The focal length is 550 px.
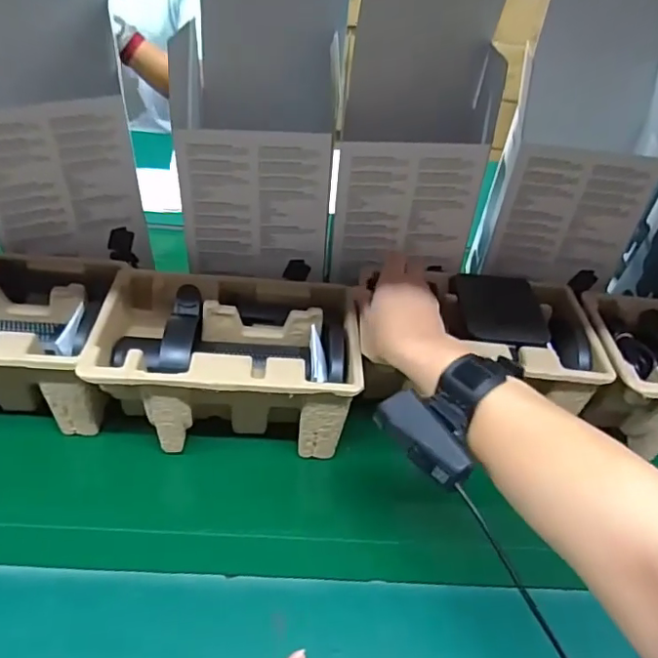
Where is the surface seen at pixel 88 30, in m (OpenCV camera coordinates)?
(-0.257, -0.318, 0.587)

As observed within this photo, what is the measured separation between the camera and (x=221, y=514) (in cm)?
58.5

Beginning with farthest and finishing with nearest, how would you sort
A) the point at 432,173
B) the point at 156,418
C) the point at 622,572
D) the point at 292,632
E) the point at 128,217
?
the point at 128,217, the point at 432,173, the point at 156,418, the point at 292,632, the point at 622,572

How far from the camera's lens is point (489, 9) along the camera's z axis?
567 millimetres

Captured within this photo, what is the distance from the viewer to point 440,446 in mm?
353

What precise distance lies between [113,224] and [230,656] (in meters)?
0.442

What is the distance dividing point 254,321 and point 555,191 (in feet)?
1.146

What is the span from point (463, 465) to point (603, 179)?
389 millimetres

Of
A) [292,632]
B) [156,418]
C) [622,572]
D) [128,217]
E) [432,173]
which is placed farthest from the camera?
[128,217]

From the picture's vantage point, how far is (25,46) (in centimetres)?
56.7

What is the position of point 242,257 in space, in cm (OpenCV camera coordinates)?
(-9.4, -7.8, 59.7)

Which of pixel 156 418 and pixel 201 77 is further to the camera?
pixel 201 77

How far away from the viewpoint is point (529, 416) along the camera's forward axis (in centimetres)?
33.3

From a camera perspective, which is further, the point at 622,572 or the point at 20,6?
the point at 20,6

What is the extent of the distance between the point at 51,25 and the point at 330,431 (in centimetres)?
50.5

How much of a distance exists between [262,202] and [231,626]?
37.6 cm

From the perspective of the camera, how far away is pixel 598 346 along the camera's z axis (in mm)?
512

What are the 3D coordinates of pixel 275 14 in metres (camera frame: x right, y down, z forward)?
(-0.058, -0.344, 0.602)

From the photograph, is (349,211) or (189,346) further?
(349,211)

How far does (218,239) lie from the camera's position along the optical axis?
0.580 metres

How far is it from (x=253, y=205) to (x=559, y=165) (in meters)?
0.322

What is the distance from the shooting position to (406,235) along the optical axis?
589 millimetres

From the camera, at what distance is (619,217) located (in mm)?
594
